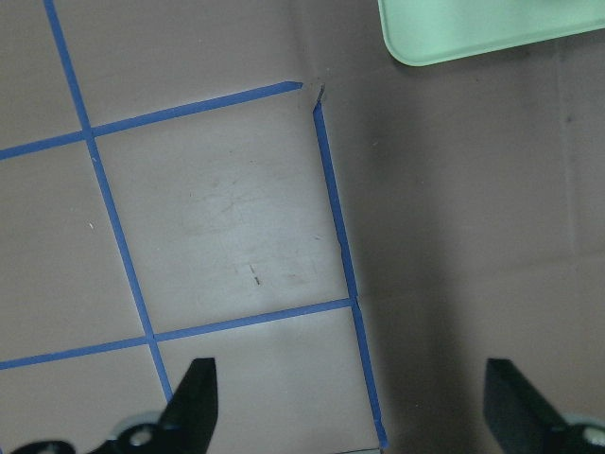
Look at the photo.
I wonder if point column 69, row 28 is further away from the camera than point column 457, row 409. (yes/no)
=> no
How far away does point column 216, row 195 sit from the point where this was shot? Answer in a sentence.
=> The depth is 46.9 cm.
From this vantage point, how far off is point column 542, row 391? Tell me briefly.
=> Looks like 51.0 cm.
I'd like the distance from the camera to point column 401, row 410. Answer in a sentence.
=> It's 52.0 cm away.
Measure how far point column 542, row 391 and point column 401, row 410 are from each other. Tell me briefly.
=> About 16.4 cm apart.
